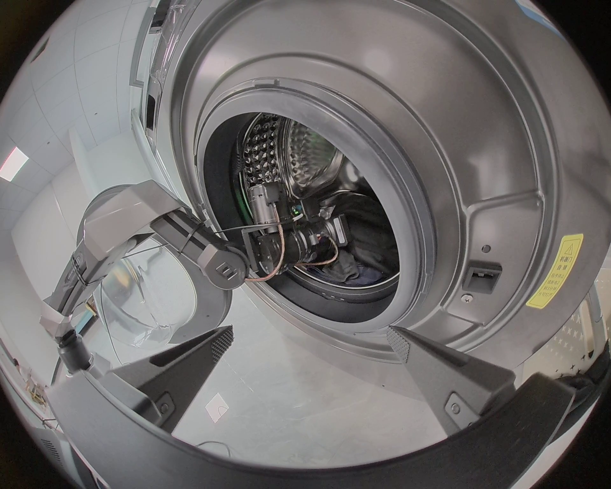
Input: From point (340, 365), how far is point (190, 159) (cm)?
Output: ~56.5 cm
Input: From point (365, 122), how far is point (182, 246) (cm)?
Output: ~22.3 cm
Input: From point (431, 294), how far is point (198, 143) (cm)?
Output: ~27.2 cm
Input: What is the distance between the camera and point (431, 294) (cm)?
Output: ~10.0 cm
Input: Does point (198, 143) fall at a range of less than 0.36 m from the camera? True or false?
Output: true
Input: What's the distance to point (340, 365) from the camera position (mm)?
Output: ~384 mm
